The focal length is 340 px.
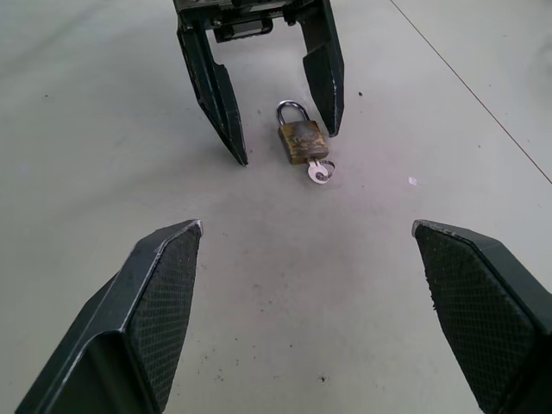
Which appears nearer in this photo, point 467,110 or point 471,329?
point 471,329

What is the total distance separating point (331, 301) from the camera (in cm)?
17.9

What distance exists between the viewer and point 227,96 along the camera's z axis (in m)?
0.189

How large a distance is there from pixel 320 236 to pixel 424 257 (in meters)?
0.103

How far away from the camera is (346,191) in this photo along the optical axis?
0.707 ft

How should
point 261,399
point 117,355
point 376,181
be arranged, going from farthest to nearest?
1. point 376,181
2. point 261,399
3. point 117,355

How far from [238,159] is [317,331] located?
106 mm

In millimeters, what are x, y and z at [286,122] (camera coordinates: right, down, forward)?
(10, -58, 230)

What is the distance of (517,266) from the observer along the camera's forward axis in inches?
2.63

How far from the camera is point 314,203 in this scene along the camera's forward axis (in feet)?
0.681

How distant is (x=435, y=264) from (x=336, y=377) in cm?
9.7

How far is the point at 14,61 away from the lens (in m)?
0.215

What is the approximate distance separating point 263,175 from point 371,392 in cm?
12.9

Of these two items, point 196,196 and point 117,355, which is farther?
point 196,196

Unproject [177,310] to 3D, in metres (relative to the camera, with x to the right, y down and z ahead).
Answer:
(-0.022, 0.024, 0.078)

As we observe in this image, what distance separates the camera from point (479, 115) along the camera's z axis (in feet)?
0.908

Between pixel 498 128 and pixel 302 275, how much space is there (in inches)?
8.59

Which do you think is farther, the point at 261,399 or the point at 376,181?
the point at 376,181

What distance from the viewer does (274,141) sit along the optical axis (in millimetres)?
222

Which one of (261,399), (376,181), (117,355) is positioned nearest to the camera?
(117,355)

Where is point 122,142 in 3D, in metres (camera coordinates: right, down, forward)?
(-0.088, -0.039, 0.199)

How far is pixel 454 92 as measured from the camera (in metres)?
0.284
